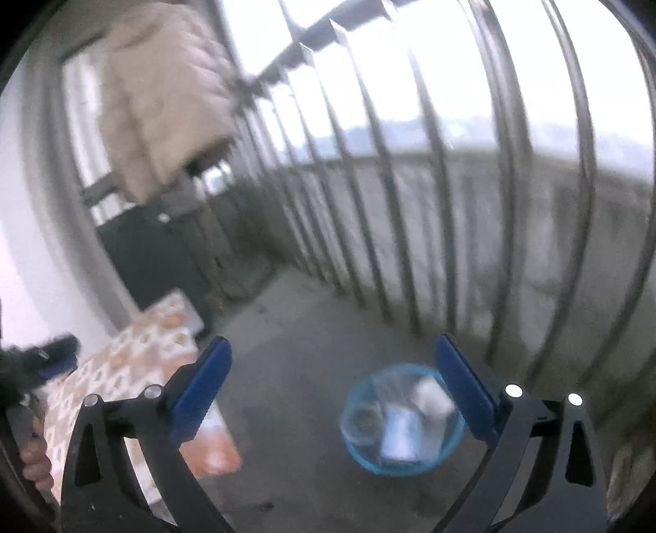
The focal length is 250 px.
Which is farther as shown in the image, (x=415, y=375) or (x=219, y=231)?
(x=219, y=231)

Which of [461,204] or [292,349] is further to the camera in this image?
[292,349]

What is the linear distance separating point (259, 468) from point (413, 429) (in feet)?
1.59

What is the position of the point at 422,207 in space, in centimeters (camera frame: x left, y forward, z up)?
(-22.7, 59.9, 15.2)

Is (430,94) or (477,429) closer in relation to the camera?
(477,429)

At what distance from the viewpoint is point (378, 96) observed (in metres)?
0.48

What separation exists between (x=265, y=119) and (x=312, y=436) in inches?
45.44

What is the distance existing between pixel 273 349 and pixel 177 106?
40.28 inches

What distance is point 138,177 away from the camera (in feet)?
2.44

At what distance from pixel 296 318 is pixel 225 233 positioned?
957mm

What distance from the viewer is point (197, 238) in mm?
1562

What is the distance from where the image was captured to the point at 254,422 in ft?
2.31

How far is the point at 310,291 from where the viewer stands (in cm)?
136.3

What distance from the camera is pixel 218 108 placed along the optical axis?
650 mm

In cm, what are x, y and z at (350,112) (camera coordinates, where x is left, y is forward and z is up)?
(-4.6, 56.3, 39.8)

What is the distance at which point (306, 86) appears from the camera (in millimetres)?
618

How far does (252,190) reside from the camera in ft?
4.77

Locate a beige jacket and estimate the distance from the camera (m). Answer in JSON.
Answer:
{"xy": [164, 103], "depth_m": 0.617}
